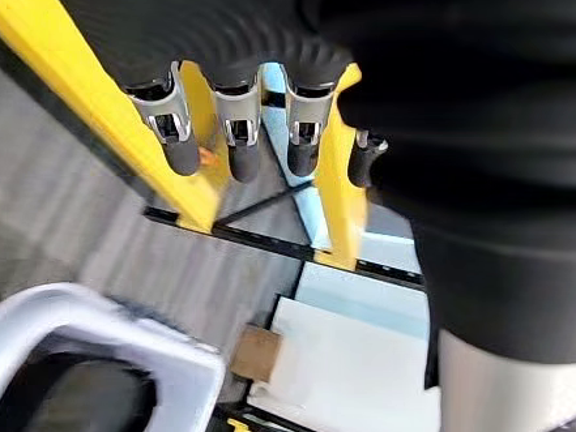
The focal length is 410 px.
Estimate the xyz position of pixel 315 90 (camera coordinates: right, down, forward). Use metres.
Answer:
(0.009, -0.040, 0.138)

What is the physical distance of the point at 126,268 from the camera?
3.192 feet

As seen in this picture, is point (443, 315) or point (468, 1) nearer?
point (468, 1)

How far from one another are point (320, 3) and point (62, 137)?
879 mm

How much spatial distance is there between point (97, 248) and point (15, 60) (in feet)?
1.27

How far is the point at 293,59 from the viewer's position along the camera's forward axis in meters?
0.09

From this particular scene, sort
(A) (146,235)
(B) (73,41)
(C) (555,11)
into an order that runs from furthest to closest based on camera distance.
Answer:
(A) (146,235) → (B) (73,41) → (C) (555,11)

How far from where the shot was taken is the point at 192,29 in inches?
3.13

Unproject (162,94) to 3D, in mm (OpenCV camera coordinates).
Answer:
(-39, -38, 131)

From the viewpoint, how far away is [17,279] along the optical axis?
75.1 cm

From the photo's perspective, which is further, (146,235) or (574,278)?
(146,235)

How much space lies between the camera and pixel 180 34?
0.267ft

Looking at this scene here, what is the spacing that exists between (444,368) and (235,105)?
0.11m

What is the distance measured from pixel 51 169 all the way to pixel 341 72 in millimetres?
830

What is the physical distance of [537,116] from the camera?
0.05 meters

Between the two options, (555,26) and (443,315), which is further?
(443,315)

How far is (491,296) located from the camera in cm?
6.2

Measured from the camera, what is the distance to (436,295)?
7.1 centimetres

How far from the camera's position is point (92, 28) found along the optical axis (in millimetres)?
85

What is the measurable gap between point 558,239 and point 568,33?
2.4cm

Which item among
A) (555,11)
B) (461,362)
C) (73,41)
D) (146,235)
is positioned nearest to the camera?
(555,11)

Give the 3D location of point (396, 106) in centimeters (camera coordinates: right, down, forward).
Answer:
(1.5, -1.5, 6.1)
